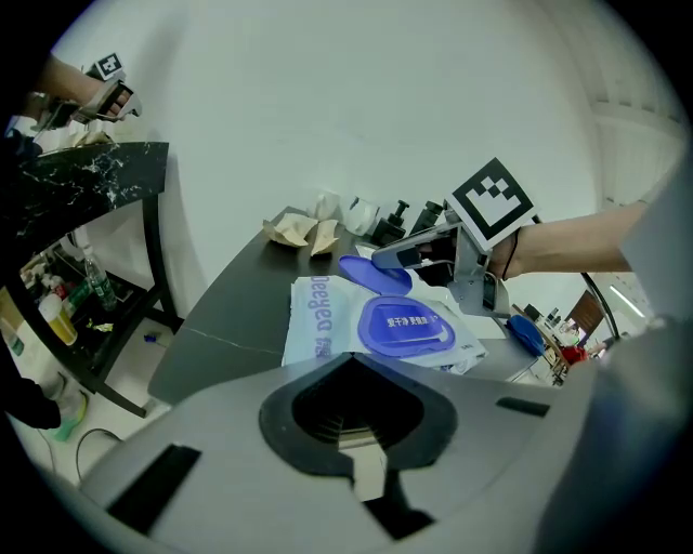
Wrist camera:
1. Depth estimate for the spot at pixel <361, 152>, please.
35.8 centimetres
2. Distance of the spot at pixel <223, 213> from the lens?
38.3 centimetres
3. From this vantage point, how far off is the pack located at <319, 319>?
10.1 centimetres
